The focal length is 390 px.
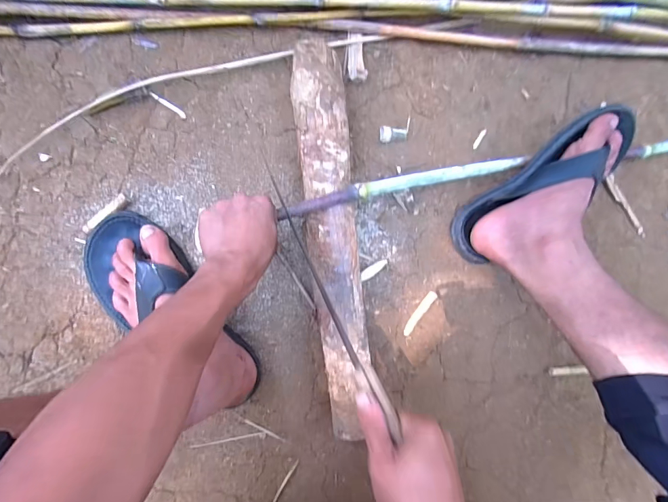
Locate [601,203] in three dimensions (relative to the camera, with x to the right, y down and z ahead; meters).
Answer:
(0.408, -0.073, 0.589)

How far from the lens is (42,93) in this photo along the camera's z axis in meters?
0.48

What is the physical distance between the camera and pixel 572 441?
1.977 feet

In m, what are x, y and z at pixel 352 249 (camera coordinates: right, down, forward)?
(0.023, -0.001, 0.486)

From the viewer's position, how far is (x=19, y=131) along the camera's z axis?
47.4 centimetres

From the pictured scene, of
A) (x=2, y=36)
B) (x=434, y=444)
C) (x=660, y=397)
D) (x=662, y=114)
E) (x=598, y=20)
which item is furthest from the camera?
(x=662, y=114)

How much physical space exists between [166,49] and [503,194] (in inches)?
18.83

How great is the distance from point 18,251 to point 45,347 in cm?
12.3

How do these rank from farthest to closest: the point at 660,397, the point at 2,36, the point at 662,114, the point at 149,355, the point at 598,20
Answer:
the point at 662,114 > the point at 598,20 > the point at 2,36 > the point at 660,397 > the point at 149,355

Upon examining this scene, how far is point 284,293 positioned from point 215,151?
209 millimetres

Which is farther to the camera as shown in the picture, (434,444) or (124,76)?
(124,76)

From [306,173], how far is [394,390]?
0.33 metres

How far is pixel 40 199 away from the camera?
1.572ft

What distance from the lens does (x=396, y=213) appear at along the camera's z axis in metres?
0.55

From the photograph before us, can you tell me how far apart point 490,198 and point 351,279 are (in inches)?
8.79

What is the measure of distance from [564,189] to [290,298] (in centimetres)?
37.2

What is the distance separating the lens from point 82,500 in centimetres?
20.2

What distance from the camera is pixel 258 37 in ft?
1.69

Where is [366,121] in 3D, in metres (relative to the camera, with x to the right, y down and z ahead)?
(0.045, -0.181, 0.543)

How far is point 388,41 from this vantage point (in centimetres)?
54.4

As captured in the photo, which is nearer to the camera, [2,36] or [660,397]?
[660,397]

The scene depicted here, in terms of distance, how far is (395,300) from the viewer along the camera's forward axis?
1.803 feet

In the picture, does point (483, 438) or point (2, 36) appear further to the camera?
point (483, 438)
